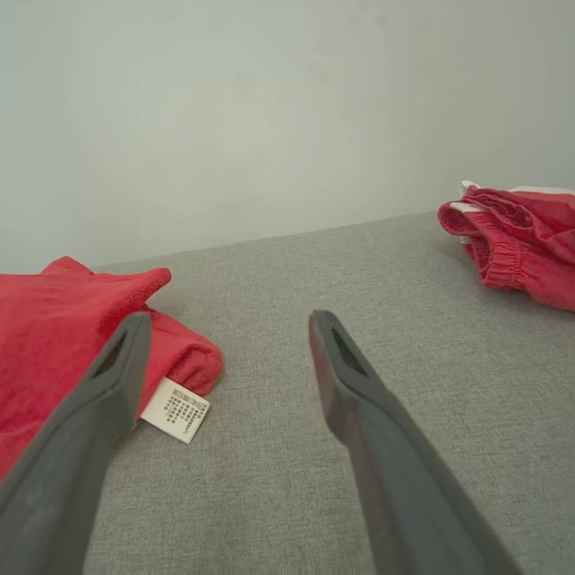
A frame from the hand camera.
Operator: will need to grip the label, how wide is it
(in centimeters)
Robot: Approximately 3.1 cm.
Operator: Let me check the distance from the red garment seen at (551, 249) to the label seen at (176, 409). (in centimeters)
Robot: Approximately 25.1 cm.
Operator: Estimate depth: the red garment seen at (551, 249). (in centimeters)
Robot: Approximately 24.2 cm.
